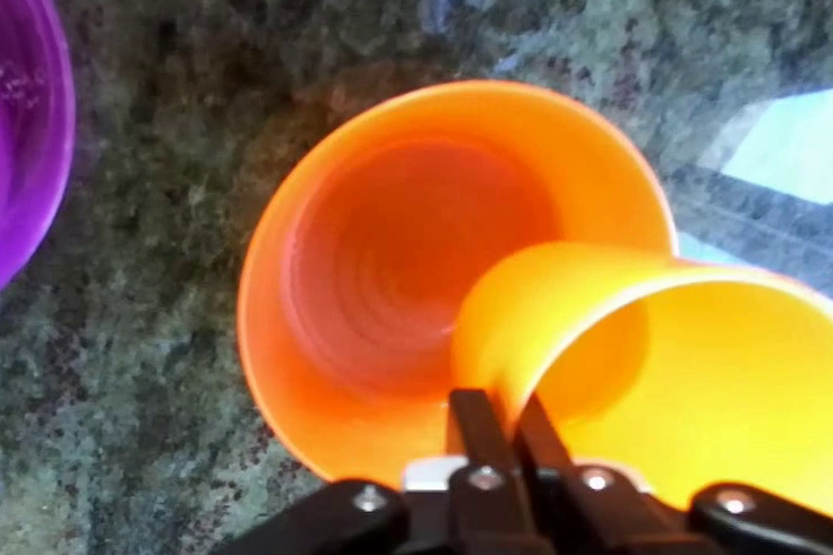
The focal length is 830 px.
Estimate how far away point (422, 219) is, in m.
0.254
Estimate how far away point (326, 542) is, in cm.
11.0
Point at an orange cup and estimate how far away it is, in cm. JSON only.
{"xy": [475, 170], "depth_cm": 24.9}
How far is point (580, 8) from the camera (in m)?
0.241
